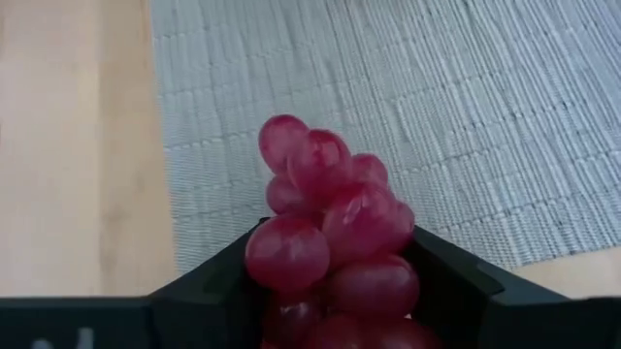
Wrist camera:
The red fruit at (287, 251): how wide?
20 millimetres.
